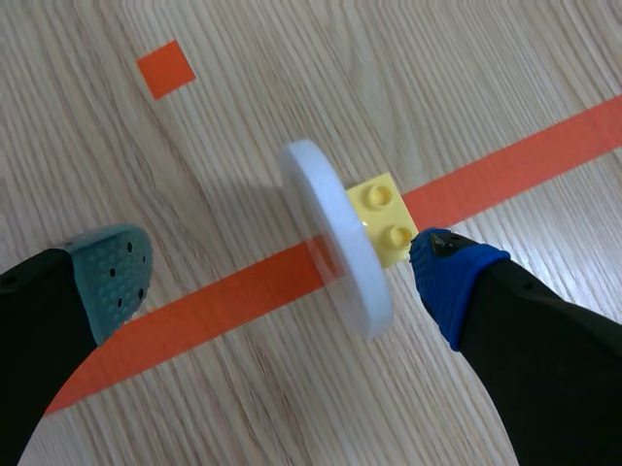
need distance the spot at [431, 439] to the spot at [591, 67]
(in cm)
18.3

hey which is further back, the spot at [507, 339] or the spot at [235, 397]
spot at [235, 397]

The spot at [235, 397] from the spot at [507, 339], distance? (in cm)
11.5

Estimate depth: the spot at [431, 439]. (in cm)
15.7

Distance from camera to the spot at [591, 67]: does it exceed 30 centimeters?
no

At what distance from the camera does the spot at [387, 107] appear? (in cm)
17.0

